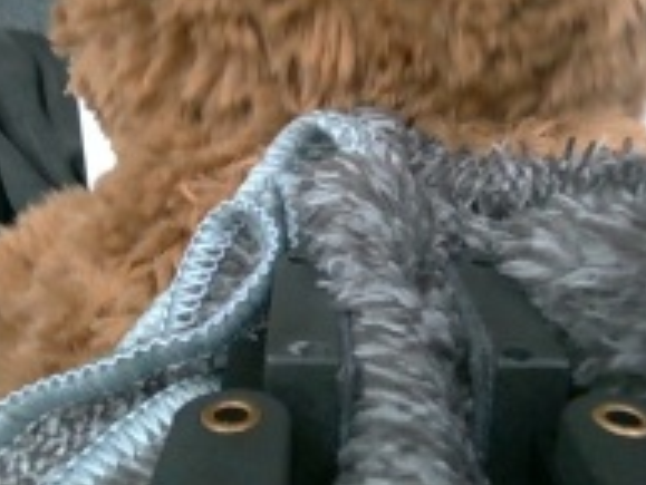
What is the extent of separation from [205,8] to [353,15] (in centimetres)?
3.2

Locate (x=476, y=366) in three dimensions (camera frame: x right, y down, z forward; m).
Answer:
(0.018, 0.014, 0.084)

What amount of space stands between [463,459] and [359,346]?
17 millimetres

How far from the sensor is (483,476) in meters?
0.080

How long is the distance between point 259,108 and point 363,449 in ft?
0.326

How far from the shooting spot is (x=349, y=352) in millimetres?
84

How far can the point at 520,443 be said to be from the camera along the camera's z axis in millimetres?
79

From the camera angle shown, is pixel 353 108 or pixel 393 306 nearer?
pixel 393 306

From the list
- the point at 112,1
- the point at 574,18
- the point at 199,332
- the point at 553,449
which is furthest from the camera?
the point at 112,1

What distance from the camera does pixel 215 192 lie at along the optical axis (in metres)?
0.162

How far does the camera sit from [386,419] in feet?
0.261

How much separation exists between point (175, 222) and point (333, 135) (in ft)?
0.152

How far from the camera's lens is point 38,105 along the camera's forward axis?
14.88 inches

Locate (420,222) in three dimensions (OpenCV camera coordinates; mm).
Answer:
(15, -3, 117)

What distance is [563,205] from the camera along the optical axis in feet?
0.356

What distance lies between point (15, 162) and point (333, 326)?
31.1cm

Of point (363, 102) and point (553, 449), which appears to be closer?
point (553, 449)

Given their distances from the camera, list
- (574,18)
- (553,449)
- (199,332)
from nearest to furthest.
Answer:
(553,449) → (199,332) → (574,18)

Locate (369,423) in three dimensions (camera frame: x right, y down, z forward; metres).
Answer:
(0.005, 0.020, 0.079)

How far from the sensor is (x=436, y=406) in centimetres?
8.2

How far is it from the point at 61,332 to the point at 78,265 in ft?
0.053

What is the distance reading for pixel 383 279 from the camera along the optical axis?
0.095 metres

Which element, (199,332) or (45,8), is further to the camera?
(45,8)
